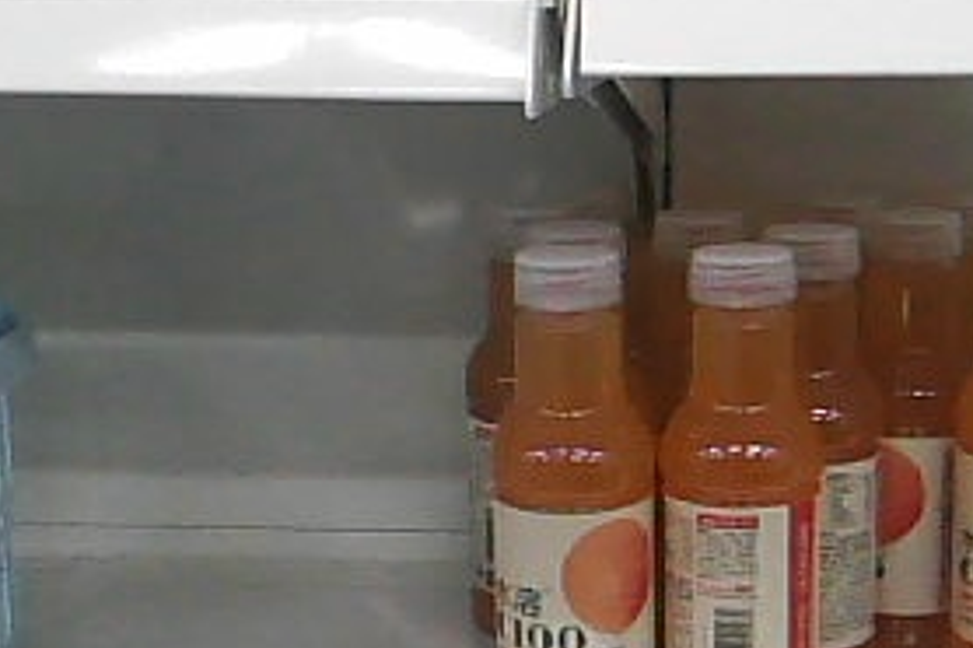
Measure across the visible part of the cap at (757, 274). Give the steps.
True size ≈ 3.8 cm
Edge pixels: (691, 274), (796, 274)
Apparent size = 796 - 691 = 105 px
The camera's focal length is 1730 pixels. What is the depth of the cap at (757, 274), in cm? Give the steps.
Depth = focal length × true size / apparent size = 1730 × 3.8 / 105 = 62.6 cm
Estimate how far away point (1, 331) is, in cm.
70.4
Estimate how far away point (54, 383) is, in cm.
89.0
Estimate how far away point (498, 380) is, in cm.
76.1
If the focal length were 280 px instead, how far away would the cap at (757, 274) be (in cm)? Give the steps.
Depth = focal length × true size / apparent size = 280 × 3.8 / 105 = 10.1 cm
